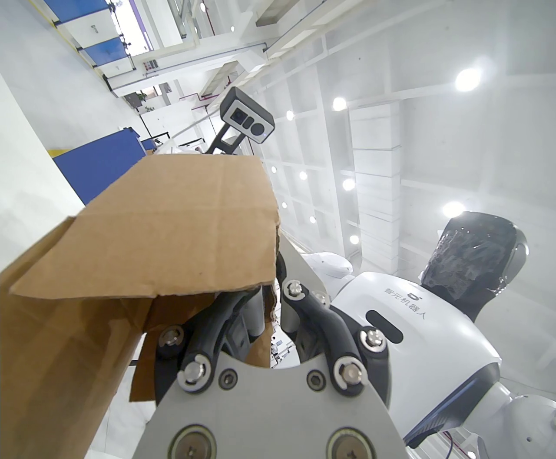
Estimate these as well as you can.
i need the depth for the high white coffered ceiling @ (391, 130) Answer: about 3.6 m
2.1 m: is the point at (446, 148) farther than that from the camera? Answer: yes
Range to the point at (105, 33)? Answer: about 3.7 m
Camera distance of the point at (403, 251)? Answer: about 4.6 m
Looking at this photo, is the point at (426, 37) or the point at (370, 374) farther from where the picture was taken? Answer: the point at (426, 37)
